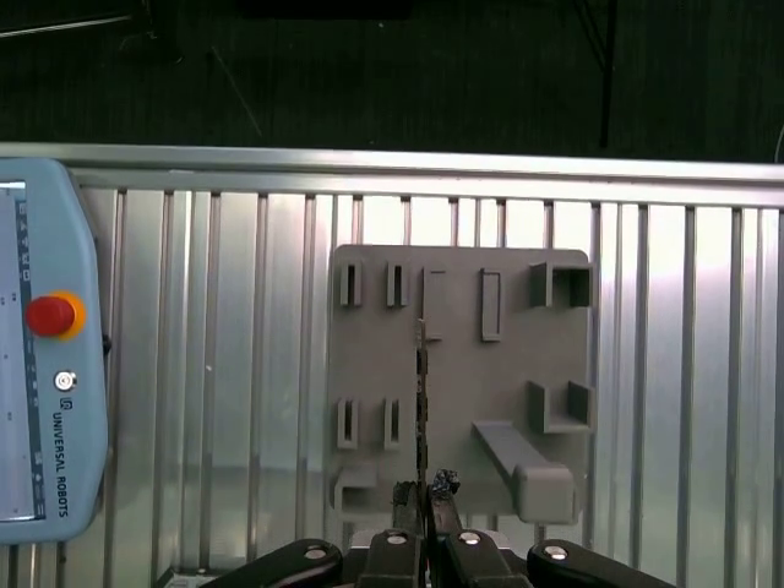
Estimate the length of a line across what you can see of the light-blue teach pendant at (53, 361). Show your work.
Actual size ≈ 29.0 cm
Edges: (53, 161), (53, 540)
Apparent size = 540 - 161 = 379 px
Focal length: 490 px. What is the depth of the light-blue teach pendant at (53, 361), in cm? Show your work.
Depth = focal length * actual size / apparent size = 490 * 29.0 / 379 = 37.5 cm
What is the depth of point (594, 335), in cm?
40.1
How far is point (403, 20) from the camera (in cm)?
121.9
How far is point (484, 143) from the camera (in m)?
1.212
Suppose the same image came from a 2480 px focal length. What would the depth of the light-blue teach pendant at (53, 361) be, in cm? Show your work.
Depth = focal length * actual size / apparent size = 2480 * 29.0 / 379 = 189.8 cm
